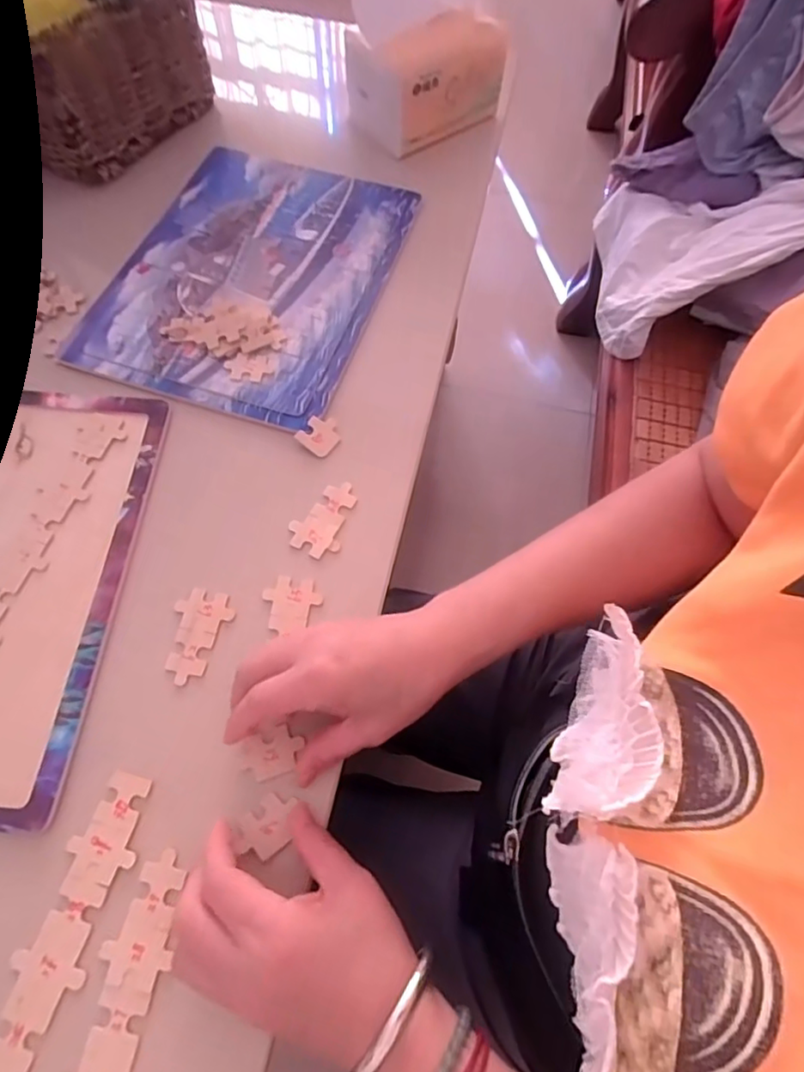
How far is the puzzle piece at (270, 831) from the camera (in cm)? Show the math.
Edge pixels: (275, 793), (261, 862)
True span ≈ 4.0 cm
Apparent span = √((275 - 261)² + (862 - 793)²) = 70 px
Focal length ≈ 570 px
Depth = focal length × true span / apparent span = 570 × 4.0 / 70 = 32.6 cm
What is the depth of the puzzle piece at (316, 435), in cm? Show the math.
Edge pixels: (305, 449), (334, 420)
True span ≈ 3.1 cm
Apparent span = √((334 - 305)² + (449 - 420)²) = 41 px
Depth = focal length × true span / apparent span = 570 × 3.1 / 41 = 43.1 cm
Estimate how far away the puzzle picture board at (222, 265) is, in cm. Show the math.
Edge pixels: (295, 165), (184, 402)
True span ≈ 22.4 cm
Apparent span = √((295 - 184)² + (402 - 165)²) = 262 px
Depth = focal length × true span / apparent span = 570 × 22.4 / 262 = 48.7 cm
